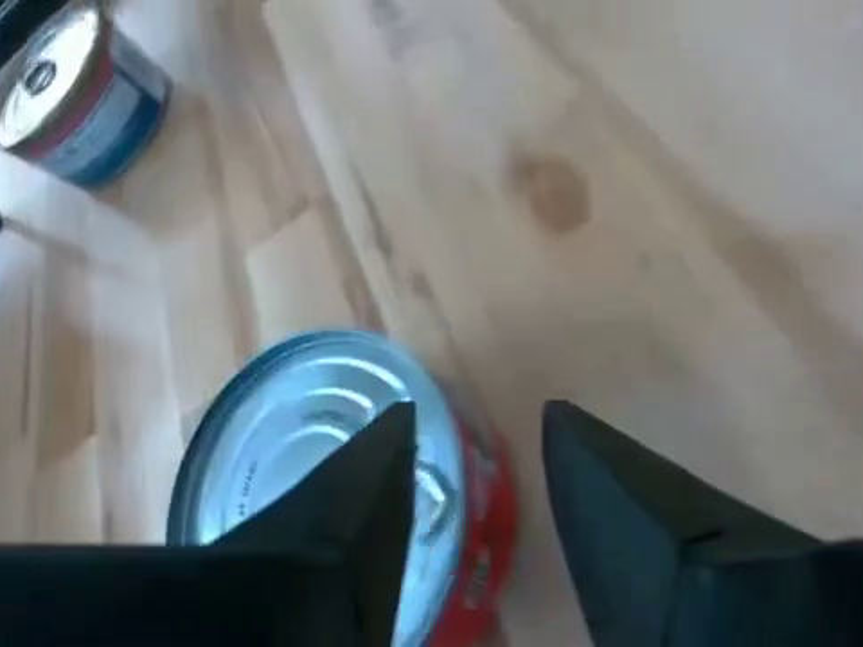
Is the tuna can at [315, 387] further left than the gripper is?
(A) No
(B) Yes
B

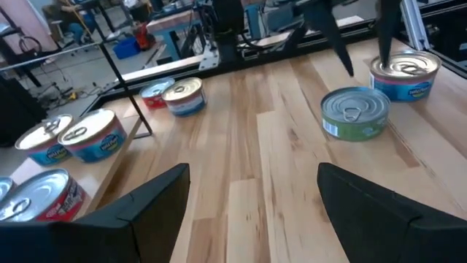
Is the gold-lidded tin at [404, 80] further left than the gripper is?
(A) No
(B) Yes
A

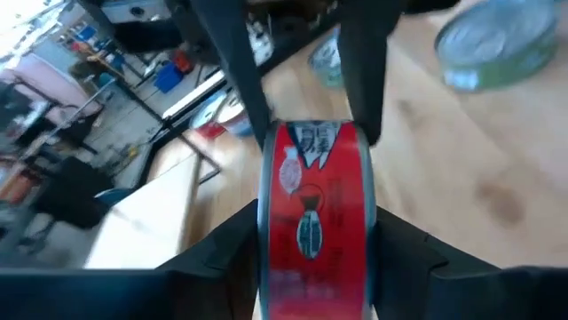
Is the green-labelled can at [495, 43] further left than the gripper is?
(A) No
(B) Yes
A

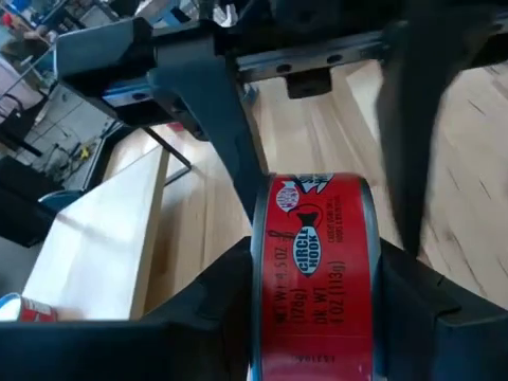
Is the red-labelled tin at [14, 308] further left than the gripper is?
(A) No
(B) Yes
B

